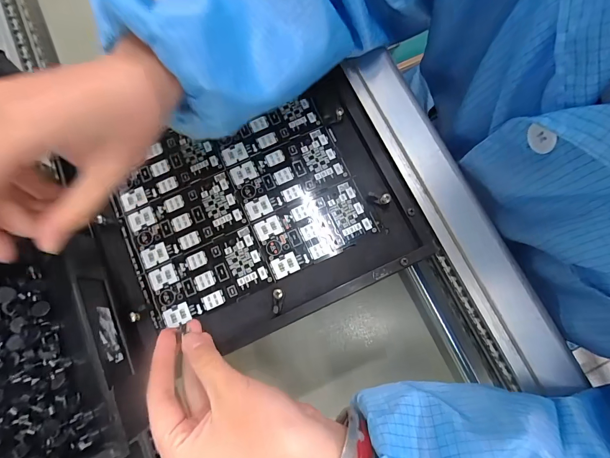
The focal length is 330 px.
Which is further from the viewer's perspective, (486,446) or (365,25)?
(365,25)

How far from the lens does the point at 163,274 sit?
290 mm

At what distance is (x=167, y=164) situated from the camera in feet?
1.020

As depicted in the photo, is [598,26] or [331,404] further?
[331,404]

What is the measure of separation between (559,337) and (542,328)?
0.013m

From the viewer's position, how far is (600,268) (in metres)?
0.205

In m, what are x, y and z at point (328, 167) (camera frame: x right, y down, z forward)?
(0.021, -0.056, 0.304)

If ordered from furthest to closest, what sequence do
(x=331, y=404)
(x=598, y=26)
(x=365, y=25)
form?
(x=331, y=404) > (x=365, y=25) > (x=598, y=26)

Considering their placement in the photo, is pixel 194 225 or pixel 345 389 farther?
pixel 345 389

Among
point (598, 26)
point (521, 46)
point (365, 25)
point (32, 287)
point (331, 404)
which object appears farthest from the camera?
point (331, 404)

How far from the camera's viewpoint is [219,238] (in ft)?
0.966

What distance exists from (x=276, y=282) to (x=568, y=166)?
214 millimetres

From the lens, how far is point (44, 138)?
0.489 feet

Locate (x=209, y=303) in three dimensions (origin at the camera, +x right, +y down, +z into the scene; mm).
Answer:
(-81, 63, 283)

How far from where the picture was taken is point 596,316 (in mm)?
234

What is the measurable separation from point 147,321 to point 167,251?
61 mm

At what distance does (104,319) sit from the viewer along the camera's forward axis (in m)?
0.228

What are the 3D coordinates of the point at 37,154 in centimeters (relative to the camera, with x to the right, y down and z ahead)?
(-11.9, -3.3, 15.0)

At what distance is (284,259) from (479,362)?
204mm

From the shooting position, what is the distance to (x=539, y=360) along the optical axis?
258mm

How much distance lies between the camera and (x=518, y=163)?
220 millimetres

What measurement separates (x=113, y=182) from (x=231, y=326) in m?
0.149

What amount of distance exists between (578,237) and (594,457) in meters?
0.126
